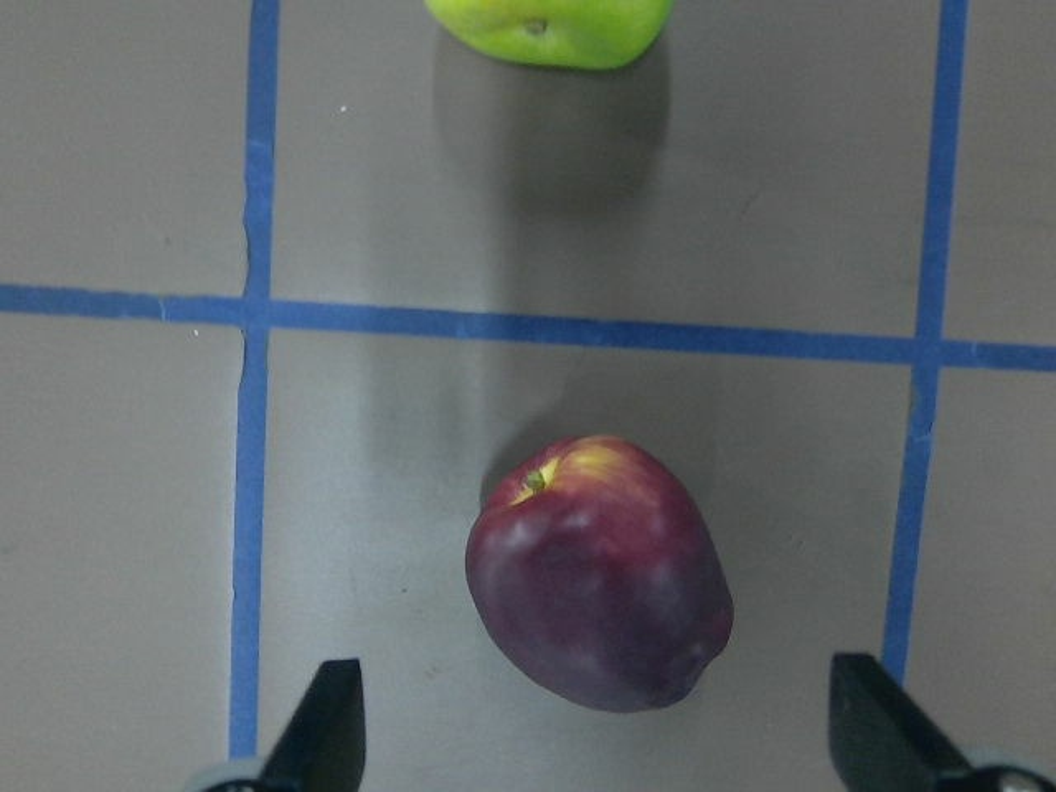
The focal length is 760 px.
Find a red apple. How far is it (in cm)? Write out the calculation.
Pixel: (596, 576)
Edges: (504, 479), (700, 675)
Span in pixels = √((700 - 504)² + (675 - 479)²) = 277 px
Physical span ≈ 8.4 cm
Depth = focal length × physical span / span in pixels = 760 × 8.4 / 277 = 23.0 cm
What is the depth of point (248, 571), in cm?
26.8
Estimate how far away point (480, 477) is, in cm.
26.9
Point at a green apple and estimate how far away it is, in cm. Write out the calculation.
Pixel: (573, 33)
Edges: (452, 34), (659, 34)
Span in pixels = 659 - 452 = 207 px
Physical span ≈ 6.3 cm
Depth = focal length × physical span / span in pixels = 760 × 6.3 / 207 = 23.1 cm
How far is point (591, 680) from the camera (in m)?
0.222
